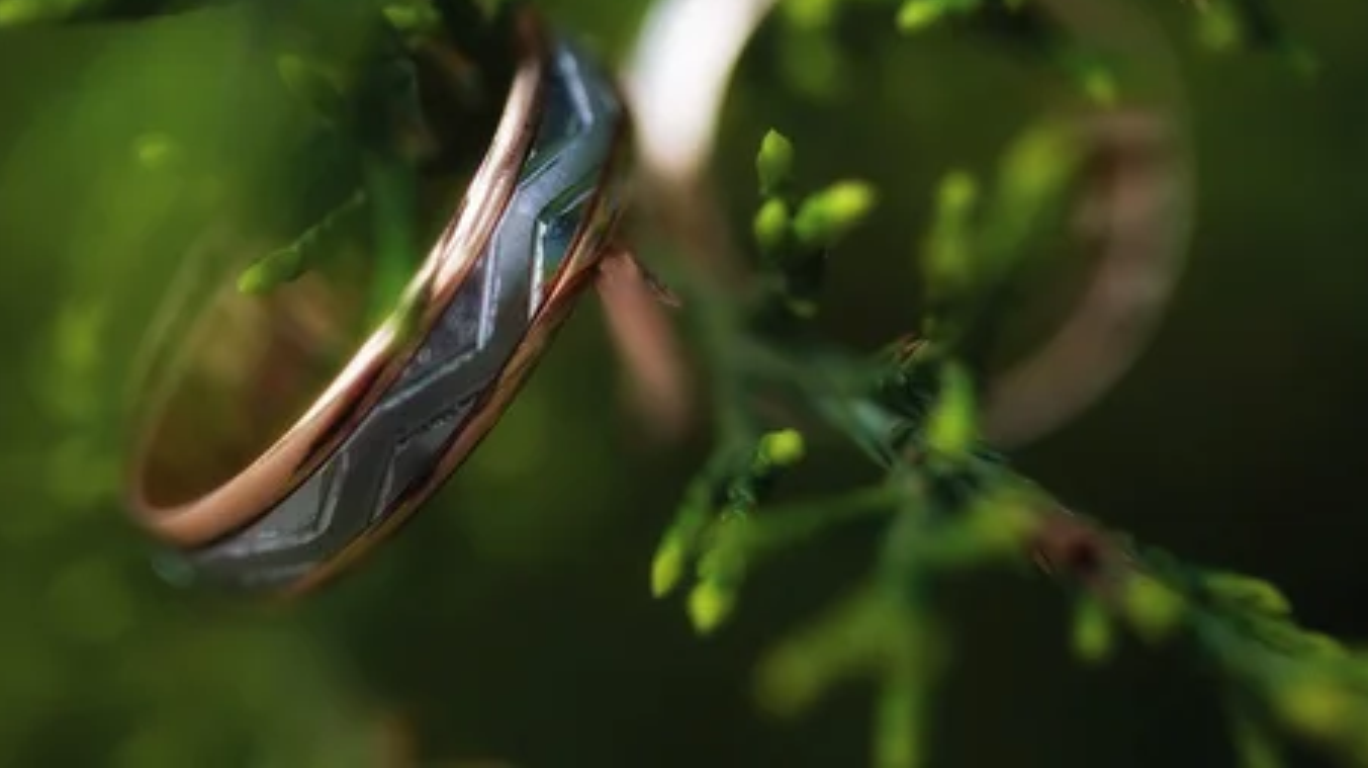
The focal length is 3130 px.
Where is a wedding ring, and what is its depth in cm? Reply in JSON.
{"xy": [1105, 135], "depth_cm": 12.6}
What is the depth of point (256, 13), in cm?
9.1
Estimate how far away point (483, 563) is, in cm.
11.6
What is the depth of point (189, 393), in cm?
10.7
